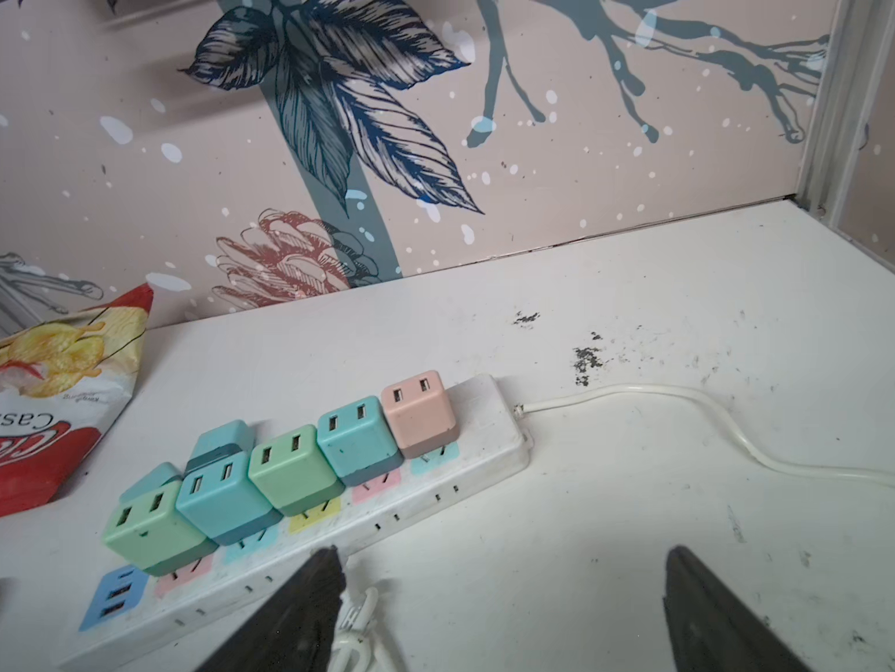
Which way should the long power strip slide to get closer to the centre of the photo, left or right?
Right
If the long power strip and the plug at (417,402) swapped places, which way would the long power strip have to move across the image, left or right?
Right
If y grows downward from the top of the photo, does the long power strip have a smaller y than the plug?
No
